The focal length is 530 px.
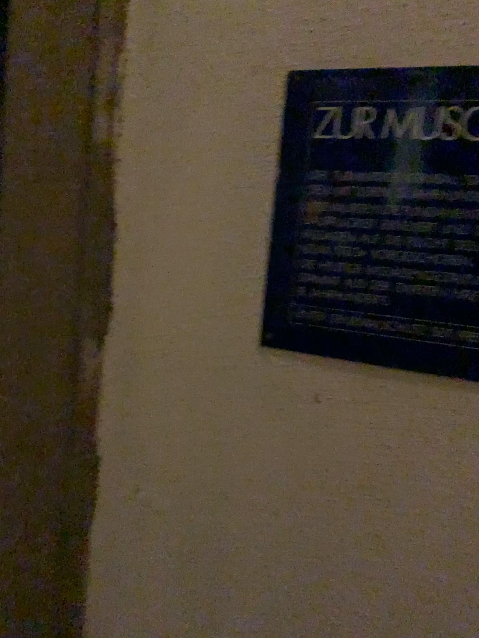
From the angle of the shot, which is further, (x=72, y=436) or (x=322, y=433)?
(x=72, y=436)

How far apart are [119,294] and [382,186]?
0.31 m

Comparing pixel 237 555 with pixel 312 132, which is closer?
pixel 312 132

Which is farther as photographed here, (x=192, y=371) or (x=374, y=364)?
(x=192, y=371)

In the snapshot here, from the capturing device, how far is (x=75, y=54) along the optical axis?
2.15 feet

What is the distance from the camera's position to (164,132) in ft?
1.95

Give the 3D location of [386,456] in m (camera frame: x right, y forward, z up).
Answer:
(0.15, 0.53, -0.14)

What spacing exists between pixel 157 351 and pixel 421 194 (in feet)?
1.08

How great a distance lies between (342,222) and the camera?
20.6 inches

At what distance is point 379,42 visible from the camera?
19.9 inches

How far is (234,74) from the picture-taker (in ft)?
1.82

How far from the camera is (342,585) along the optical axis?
553mm

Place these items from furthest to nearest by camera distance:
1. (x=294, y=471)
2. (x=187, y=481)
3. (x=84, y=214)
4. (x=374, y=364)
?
(x=84, y=214) → (x=187, y=481) → (x=294, y=471) → (x=374, y=364)

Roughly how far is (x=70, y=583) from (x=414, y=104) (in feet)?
2.24

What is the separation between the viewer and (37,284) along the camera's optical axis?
703 millimetres

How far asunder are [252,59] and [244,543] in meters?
0.52

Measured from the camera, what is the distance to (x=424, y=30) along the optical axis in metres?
0.49

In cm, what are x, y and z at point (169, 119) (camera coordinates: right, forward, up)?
(-8, 59, 21)

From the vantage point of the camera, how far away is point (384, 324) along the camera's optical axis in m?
0.52

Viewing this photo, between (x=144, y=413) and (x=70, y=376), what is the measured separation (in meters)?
0.14

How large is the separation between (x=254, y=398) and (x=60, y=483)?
306mm

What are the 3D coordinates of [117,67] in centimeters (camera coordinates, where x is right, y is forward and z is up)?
(-14, 61, 28)

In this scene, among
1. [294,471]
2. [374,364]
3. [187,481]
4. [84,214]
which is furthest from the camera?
[84,214]
